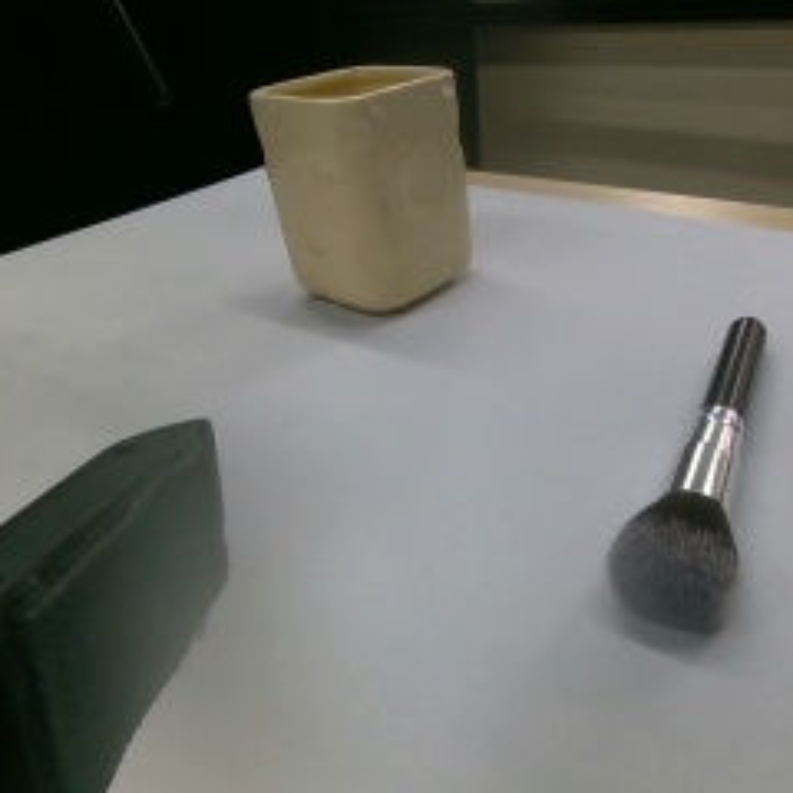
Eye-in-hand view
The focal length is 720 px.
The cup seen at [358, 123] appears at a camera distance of 31.8 centimeters.
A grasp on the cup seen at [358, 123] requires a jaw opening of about 9.6 centimeters.
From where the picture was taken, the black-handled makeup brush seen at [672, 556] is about 18.4 centimeters away.
